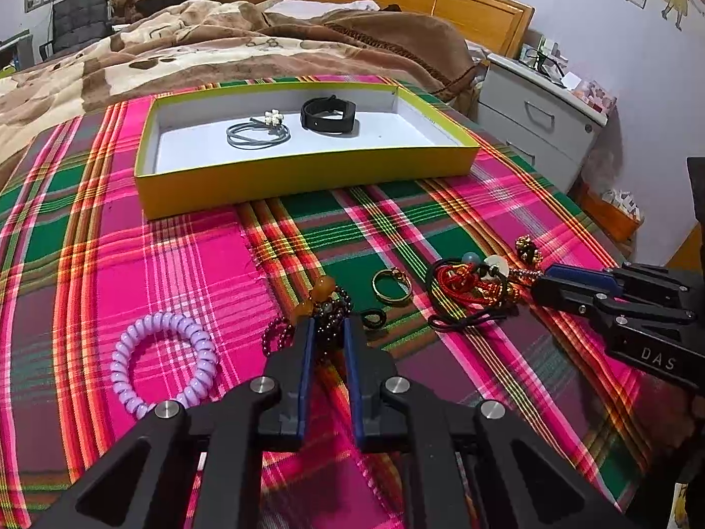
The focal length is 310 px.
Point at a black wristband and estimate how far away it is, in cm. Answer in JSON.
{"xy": [314, 107], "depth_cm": 30.2}
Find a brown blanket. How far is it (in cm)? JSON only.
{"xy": [193, 43], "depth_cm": 80.5}
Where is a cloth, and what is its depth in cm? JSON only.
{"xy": [69, 263], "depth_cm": 14.3}
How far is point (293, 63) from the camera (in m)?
0.653
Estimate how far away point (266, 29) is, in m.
0.963
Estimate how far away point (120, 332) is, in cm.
12.4
